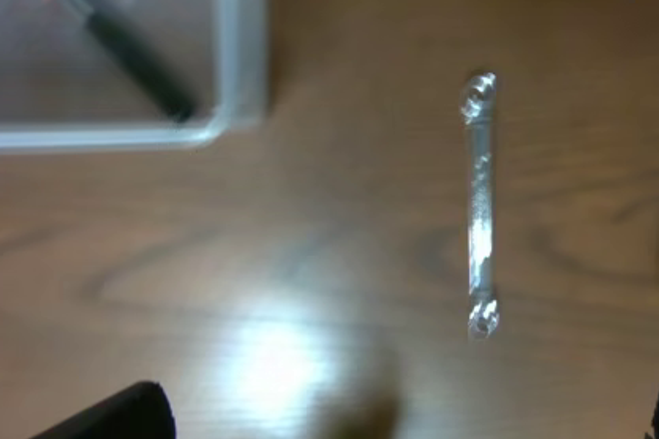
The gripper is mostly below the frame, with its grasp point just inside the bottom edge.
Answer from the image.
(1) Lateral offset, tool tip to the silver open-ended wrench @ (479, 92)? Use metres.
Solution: Right by 0.047 m
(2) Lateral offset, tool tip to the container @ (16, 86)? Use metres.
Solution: Left by 0.255 m
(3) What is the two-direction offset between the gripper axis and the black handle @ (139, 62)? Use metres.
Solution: Left by 0.169 m / up by 0.036 m
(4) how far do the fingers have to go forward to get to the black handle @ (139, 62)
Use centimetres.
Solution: Around 26.8 cm
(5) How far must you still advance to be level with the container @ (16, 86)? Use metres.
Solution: Around 0.269 m
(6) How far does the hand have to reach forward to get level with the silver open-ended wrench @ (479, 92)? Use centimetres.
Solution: Around 26.2 cm
